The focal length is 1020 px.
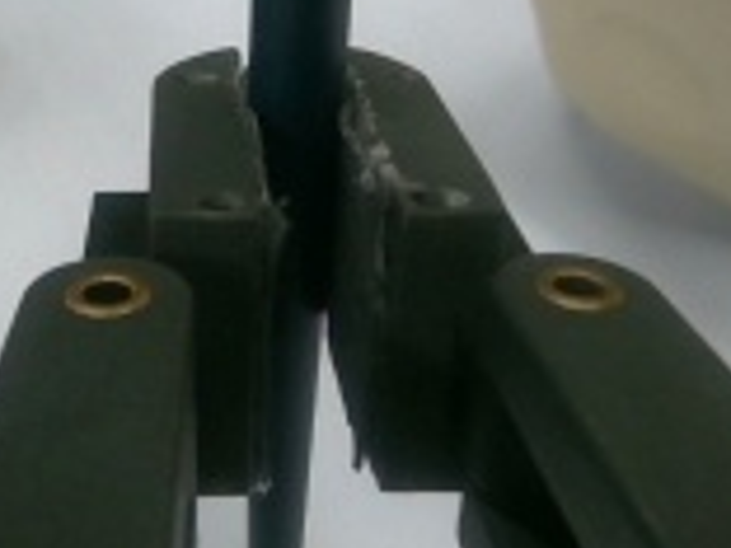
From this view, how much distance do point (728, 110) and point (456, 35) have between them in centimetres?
9.9

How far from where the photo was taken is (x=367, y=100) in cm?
10.0

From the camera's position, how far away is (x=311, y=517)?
0.733 feet

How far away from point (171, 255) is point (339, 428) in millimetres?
157

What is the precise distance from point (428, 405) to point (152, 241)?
0.027 metres

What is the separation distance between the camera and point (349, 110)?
0.101m

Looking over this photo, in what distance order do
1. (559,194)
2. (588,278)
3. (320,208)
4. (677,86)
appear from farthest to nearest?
(559,194) → (677,86) → (320,208) → (588,278)

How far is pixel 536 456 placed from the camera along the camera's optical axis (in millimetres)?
71

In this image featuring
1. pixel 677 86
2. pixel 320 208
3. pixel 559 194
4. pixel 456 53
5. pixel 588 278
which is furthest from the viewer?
pixel 456 53

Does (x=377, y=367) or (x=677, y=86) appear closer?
(x=377, y=367)

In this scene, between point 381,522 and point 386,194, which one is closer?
point 386,194

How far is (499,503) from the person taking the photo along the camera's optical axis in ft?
0.273

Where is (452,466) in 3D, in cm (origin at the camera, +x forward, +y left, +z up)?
(9.0, -0.7, -1.6)

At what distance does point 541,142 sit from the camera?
257mm

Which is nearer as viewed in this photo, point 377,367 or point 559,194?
point 377,367

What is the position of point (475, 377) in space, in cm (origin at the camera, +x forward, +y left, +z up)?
(8.4, -0.8, -0.8)

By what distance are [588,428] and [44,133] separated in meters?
0.271

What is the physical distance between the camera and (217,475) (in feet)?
0.286

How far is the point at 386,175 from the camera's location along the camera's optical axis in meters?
0.086

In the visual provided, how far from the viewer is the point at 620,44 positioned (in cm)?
21.1

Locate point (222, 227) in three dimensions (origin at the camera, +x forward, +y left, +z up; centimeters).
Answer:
(8.0, 1.1, 0.4)
